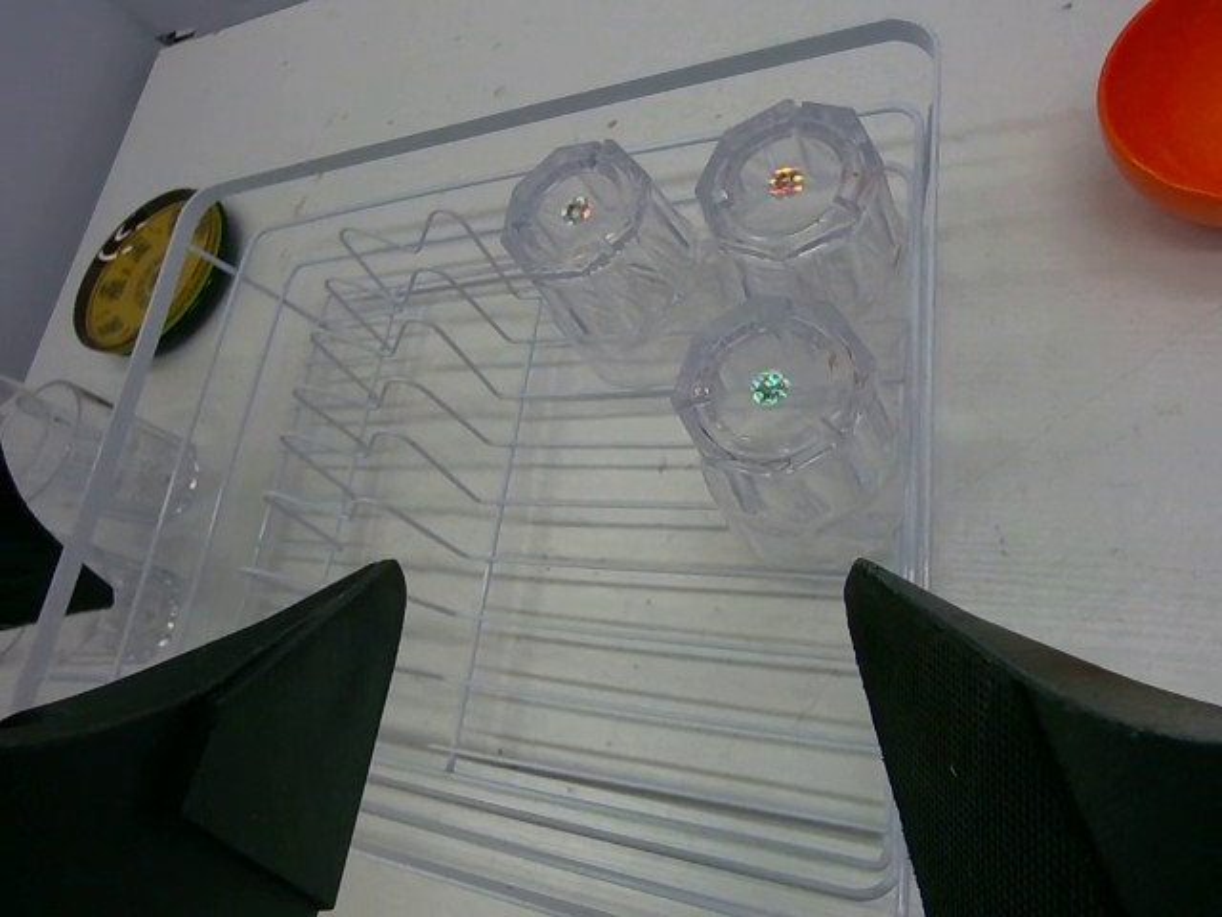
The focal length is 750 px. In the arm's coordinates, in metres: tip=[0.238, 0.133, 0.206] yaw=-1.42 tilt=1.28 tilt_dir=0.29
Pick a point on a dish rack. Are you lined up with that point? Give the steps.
Dish rack: pixel (625, 725)
Where the gripper would land if lowered straight down: (819, 665)
Gap right in the picture ~ -0.089 m
Gap up in the picture ~ -0.022 m
Picture right, in the arm's axes = (cos(yaw), sin(yaw)) = (cos(-1.42), sin(-1.42)) = (0.150, -0.989)
Picture up, in the arm's axes = (-sin(yaw), cos(yaw)) = (0.989, 0.150)
Move = gap right * picture right + gap up * picture up = -0.089 * (0.150, -0.989) + (-0.022) * (0.989, 0.150) = (-0.035, 0.085) m
Target = tip + move = (0.238, 0.133) + (-0.035, 0.085) = (0.203, 0.218) m
Distance to move = sqrt((-0.035)**2 + 0.085**2) = 0.092 m
Lined up (within 0.02 m)? 0.092 >= 0.02, so no
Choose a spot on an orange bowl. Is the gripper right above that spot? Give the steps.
Orange bowl: pixel (1159, 81)
Where the gripper would land if lowered straight down: (819, 665)
Gap right in the picture ~ 0.162 m
Gap up in the picture ~ 0.214 m
Picture right, in the arm's axes = (cos(yaw), sin(yaw)) = (cos(-1.42), sin(-1.42)) = (0.150, -0.989)
Picture up, in the arm's axes = (-sin(yaw), cos(yaw)) = (0.989, 0.150)
Move = gap right * picture right + gap up * picture up = 0.162 * (0.150, -0.989) + 0.214 * (0.989, 0.150) = (0.236, -0.128) m
Target = tip + move = (0.238, 0.133) + (0.236, -0.128) = (0.474, 0.005) m
Distance to move = sqrt(0.236**2 + (-0.128)**2) = 0.268 m
Lined up (within 0.02 m)? 0.268 >= 0.02, so no
